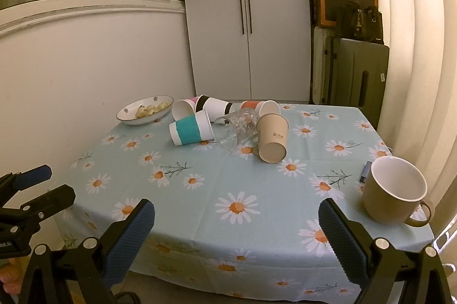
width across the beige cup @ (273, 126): 0.053 meters
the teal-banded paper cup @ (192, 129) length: 0.092 meters
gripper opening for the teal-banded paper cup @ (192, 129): 0.060 meters
